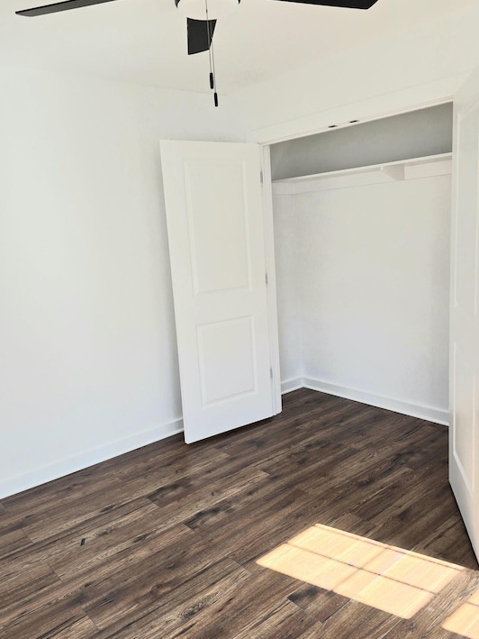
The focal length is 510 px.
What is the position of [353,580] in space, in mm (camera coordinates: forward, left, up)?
(2190, -492, -1126)

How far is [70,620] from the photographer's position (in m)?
2.10

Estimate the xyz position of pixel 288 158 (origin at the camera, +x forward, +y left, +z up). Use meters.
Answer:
(4.57, -0.44, 1.45)

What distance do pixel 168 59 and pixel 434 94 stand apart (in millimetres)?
1504

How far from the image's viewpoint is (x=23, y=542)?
2677mm

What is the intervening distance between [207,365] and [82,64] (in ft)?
6.78

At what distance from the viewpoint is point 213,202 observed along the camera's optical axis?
3.59m

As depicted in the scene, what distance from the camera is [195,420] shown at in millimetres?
3675

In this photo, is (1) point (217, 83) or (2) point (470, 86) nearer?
(2) point (470, 86)

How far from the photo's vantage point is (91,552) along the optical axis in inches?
99.6

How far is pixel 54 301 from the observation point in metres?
3.22

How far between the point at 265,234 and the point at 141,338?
1.22 m

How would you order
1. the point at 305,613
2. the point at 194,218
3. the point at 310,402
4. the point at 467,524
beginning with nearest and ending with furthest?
the point at 305,613 < the point at 467,524 < the point at 194,218 < the point at 310,402

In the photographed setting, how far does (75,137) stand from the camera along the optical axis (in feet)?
10.5

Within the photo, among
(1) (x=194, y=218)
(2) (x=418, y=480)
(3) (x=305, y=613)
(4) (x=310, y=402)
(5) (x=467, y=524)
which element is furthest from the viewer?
(4) (x=310, y=402)

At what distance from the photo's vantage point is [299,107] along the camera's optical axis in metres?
3.44

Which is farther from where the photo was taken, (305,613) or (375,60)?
(375,60)

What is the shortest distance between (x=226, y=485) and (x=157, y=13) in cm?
251

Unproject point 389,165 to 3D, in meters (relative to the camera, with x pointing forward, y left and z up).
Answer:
(3.55, -1.05, 1.08)

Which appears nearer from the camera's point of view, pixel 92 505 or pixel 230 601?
pixel 230 601

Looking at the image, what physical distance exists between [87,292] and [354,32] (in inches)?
87.1

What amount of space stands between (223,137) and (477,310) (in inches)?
98.7

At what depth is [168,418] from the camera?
385 cm
